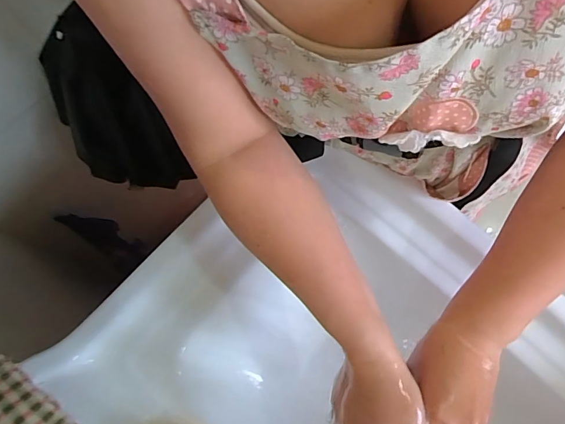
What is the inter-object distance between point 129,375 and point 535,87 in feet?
1.48

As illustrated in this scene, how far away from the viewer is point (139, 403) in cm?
42.8

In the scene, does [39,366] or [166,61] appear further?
[39,366]

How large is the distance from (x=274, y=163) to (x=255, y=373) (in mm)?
328

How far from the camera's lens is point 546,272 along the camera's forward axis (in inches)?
10.88

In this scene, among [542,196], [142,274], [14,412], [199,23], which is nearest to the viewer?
[199,23]

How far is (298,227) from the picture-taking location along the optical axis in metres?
0.31

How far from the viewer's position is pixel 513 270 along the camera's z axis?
289 mm

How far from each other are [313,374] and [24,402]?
13.48 inches

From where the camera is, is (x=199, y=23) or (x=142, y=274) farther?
(x=142, y=274)

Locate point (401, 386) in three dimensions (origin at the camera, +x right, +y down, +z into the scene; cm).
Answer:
(8.9, 13.1, 28.6)

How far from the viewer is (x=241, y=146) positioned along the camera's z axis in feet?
1.00

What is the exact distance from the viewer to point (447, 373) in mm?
294

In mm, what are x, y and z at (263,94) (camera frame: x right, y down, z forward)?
(-12, -76, 266)

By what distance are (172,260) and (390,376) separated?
0.28 m

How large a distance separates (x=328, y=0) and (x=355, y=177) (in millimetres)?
284

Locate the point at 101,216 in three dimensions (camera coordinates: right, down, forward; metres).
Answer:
(-0.431, 0.013, 0.985)

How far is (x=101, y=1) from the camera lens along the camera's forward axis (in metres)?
0.22

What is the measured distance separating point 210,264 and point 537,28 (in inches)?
14.81

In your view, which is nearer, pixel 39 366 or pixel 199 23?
pixel 199 23

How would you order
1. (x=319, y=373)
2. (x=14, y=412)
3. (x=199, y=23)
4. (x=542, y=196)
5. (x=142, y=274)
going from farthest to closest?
(x=319, y=373), (x=142, y=274), (x=14, y=412), (x=542, y=196), (x=199, y=23)

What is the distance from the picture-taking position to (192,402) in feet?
1.53

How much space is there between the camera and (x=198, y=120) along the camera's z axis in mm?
271
